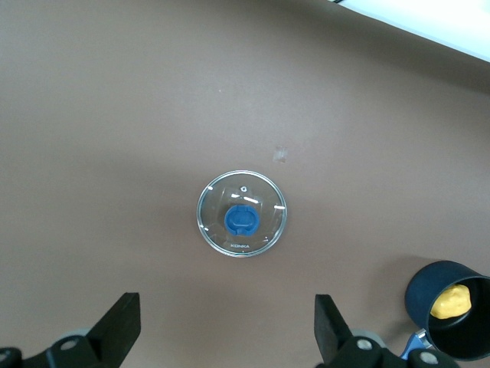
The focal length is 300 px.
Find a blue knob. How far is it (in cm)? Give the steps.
Location: (242, 220)
Opposite edges: (224, 220), (259, 220)
Apparent size = 259 - 224 = 35 px
Real size ≈ 6.1 cm
Depth = focal length · real size / apparent size = 300 · 6.1 / 35 = 52.3 cm
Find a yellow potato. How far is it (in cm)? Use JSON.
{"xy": [453, 303], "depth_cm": 56.4}
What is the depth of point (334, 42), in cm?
53.2
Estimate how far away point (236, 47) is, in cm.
52.7
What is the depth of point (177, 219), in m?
0.574
